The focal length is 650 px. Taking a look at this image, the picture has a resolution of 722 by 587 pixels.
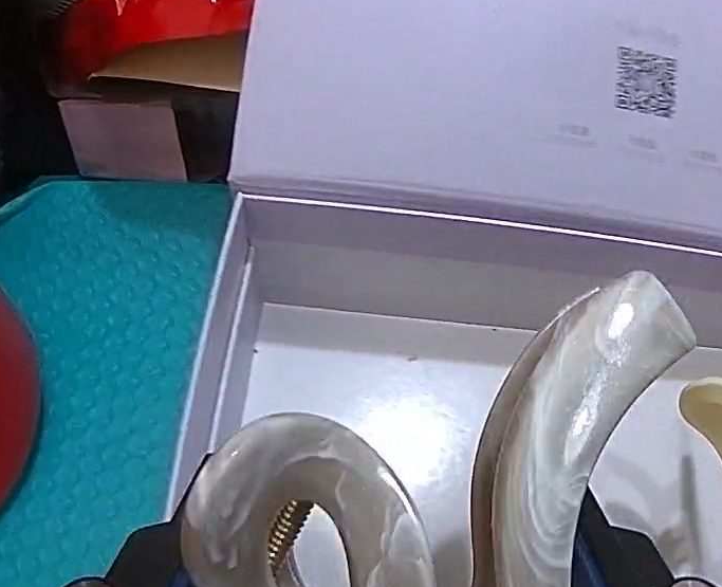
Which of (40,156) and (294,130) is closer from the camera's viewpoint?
(294,130)

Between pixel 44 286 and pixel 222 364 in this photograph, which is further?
pixel 44 286

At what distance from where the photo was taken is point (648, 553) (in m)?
0.085

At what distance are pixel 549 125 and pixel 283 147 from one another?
0.237 feet

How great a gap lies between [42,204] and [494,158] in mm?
170

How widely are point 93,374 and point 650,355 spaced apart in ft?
0.569

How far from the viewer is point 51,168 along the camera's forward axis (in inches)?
9.29

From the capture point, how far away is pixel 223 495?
86mm

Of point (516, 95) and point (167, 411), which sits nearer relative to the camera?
point (516, 95)

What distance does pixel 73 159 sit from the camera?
23.8 centimetres

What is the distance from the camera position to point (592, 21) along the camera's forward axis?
0.166 meters

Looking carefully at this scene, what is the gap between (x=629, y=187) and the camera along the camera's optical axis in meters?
0.171

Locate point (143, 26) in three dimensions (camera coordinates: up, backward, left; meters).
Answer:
(0.082, -0.181, 0.067)

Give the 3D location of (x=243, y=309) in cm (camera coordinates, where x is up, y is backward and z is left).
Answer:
(-0.4, -18.2, 3.3)

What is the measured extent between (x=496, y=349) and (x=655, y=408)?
0.061 meters

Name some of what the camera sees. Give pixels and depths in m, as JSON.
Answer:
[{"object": "wavy pearl-white hair clip", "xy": [543, 519], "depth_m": 0.088}]

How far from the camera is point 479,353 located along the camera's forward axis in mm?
213

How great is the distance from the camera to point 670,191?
0.171m
